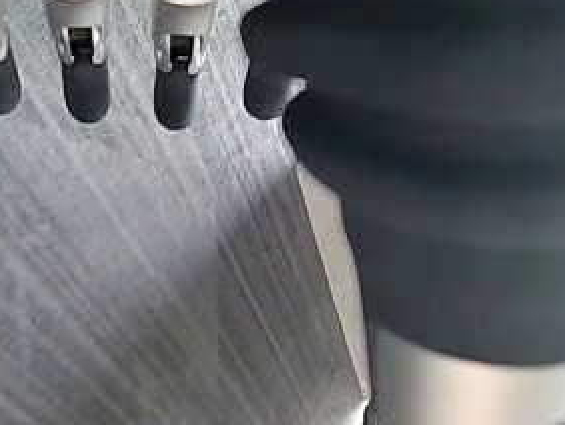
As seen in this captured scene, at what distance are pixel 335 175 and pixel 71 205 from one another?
796 millimetres

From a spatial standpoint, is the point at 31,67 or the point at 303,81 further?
the point at 31,67

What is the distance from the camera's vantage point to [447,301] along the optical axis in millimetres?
65

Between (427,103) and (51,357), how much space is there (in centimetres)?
90.0

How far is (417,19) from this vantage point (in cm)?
5.3

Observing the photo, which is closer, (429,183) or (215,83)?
(429,183)

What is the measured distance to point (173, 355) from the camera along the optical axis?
3.597ft

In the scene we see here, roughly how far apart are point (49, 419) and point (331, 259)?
76.3 cm

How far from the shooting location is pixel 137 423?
42.31 inches

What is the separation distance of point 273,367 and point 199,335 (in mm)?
329

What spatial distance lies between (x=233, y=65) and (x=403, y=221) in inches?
38.08

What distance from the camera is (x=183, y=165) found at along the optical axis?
3.166 feet

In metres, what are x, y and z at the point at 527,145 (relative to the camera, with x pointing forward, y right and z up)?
(0.054, 0.019, 0.005)

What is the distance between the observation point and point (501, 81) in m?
0.051

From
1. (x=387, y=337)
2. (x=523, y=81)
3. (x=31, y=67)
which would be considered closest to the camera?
(x=523, y=81)

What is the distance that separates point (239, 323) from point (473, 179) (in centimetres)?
120.7

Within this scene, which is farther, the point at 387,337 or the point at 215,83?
the point at 215,83

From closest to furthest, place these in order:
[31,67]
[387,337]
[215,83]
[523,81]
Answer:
1. [523,81]
2. [387,337]
3. [31,67]
4. [215,83]

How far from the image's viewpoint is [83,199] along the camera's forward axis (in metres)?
0.820

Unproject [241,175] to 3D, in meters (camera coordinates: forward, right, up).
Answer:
(1.098, -0.074, 0.064)

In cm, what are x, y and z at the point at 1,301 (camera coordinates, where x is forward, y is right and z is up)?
(75.8, -36.0, -11.5)

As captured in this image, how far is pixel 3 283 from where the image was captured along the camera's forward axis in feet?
2.467

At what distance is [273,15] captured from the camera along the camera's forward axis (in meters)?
0.063
